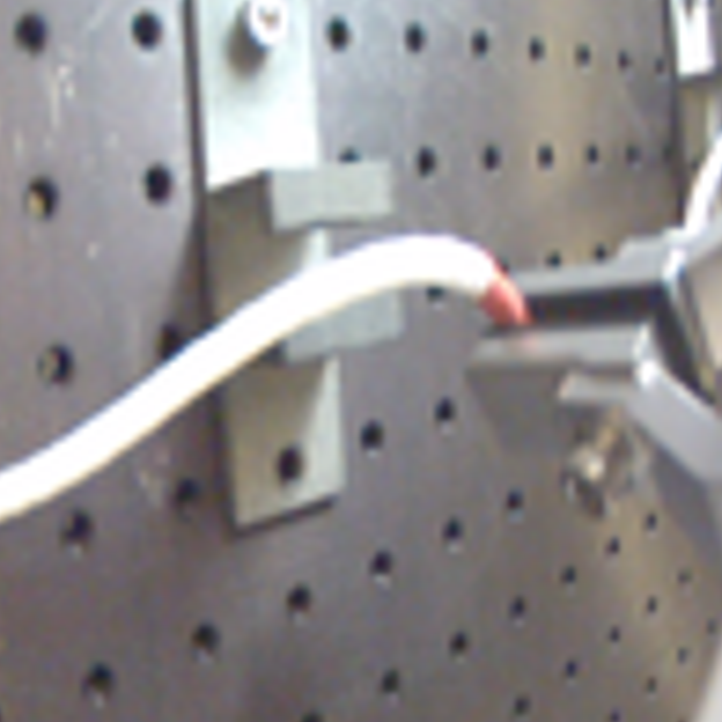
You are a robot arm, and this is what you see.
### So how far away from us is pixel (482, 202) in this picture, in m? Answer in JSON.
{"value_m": 0.209}

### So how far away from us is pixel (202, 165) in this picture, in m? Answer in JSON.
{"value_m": 0.155}

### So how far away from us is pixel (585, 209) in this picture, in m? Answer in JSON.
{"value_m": 0.238}

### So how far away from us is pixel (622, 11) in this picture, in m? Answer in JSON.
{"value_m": 0.253}

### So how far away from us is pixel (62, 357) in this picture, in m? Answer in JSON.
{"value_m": 0.149}

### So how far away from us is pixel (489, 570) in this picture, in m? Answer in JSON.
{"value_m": 0.213}

